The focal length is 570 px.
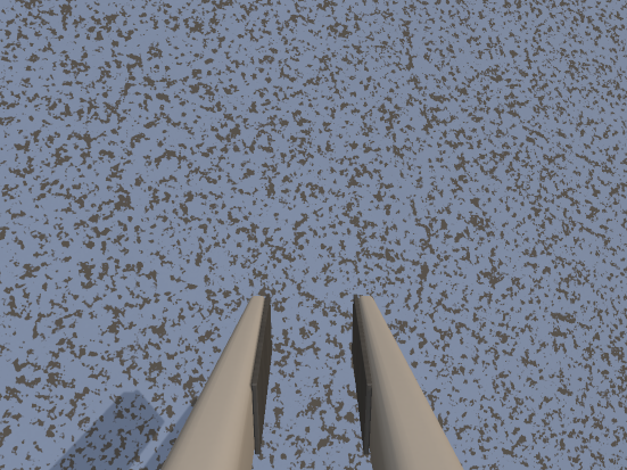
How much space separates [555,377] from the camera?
0.571ft

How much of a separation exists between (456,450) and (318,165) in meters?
0.091

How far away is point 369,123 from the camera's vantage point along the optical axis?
0.590 feet

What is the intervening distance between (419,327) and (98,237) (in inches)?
3.69

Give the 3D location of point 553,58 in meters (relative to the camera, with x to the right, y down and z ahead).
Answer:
(0.087, -0.064, 0.206)

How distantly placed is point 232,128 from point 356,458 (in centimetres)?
10.0

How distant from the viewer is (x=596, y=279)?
0.187 m

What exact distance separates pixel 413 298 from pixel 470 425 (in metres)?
0.039

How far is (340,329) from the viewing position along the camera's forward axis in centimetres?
16.0

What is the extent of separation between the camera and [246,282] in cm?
15.7

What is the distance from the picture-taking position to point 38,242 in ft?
0.477

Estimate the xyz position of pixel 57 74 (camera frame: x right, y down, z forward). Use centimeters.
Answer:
(-7.1, -4.5, 15.8)

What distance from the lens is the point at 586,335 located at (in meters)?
0.181

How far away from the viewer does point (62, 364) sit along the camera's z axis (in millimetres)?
140

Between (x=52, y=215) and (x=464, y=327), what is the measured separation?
121mm

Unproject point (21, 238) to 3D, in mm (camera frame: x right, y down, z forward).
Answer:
(-75, 1, 145)

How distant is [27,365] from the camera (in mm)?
138
